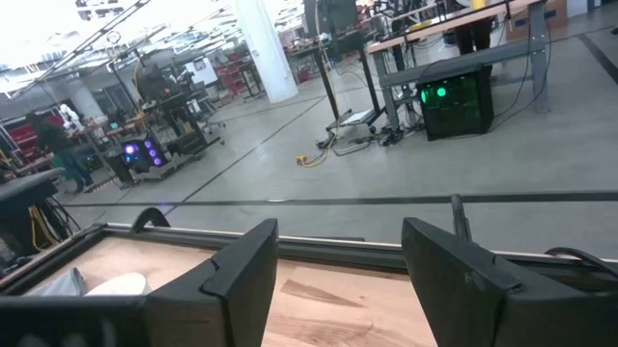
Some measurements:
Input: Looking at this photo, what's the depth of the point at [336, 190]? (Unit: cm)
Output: 237.4cm
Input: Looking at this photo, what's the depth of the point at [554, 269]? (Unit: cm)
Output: 24.8cm
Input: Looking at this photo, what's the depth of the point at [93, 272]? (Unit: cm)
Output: 55.8cm
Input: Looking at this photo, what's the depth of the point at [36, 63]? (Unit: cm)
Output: 446.7cm
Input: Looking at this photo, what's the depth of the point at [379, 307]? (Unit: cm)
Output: 28.8cm
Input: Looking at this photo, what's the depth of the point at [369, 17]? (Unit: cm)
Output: 265.1cm
